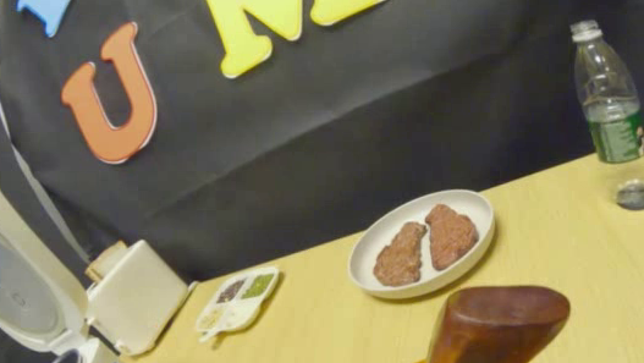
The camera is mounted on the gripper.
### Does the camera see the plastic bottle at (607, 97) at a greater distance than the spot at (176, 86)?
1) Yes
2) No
2)

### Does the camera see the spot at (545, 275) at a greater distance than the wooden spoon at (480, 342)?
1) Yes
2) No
1)

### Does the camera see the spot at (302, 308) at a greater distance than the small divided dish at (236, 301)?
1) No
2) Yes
1)

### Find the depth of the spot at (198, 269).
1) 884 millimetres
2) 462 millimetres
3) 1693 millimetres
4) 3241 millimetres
1)

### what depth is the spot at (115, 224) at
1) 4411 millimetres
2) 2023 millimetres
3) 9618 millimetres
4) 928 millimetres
4)

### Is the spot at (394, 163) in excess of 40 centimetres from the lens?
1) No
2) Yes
2)

